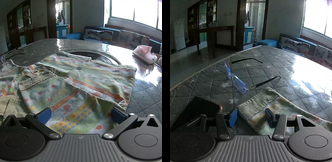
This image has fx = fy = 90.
1. Is the quilted star table cover located at (155,99) in front of the tissue pack located at (144,53), as seen from the camera?
yes
2. Is the spot at (121,153) at a shallower depth than the spot at (37,58)?
yes
3. Determine whether the spot at (74,80) is located at a distance greater than 40 centimetres from the camera.
no
4. What's the camera depth reading for the spot at (100,60), in cm? Roughly is fine. Don't use digits.
thirty-five centimetres
5. What is the distance between the camera and the spot at (17,43), in cm? Roughly is fine. Don't use digits.
three hundred forty centimetres
6. distance the tissue pack located at (144,53) and the quilted star table cover located at (155,99)
Measure in cm. Roughly is fine. Don't use digits.
twenty-eight centimetres
7. Taking depth into account, what's the distance between the spot at (17,43) and the spot at (121,153), in cm? Roughly is fine. Don't use digits.
four hundred ninety-one centimetres
8. i need the depth for the spot at (17,123)
Measure in cm. Roughly is fine. Don't use digits.
six centimetres
